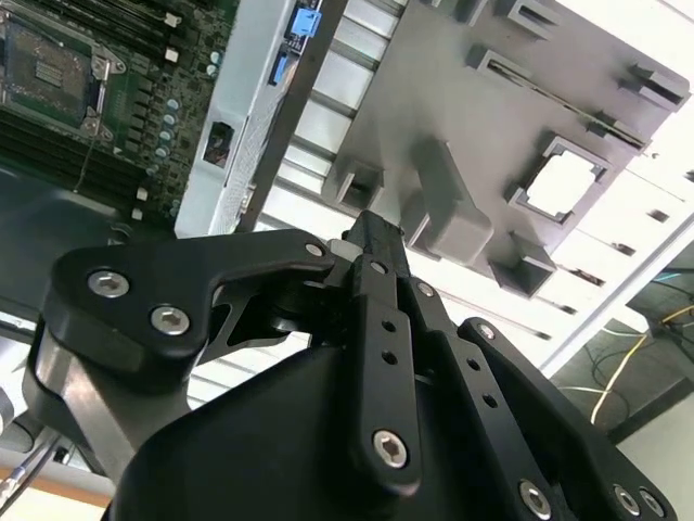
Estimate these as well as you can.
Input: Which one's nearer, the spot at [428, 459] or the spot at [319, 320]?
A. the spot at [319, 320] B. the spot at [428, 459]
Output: B
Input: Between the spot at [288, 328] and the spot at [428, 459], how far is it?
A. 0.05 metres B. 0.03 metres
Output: A
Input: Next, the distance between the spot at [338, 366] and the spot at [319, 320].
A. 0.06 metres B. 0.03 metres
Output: B
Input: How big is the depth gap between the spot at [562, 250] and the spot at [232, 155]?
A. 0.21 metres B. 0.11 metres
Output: A
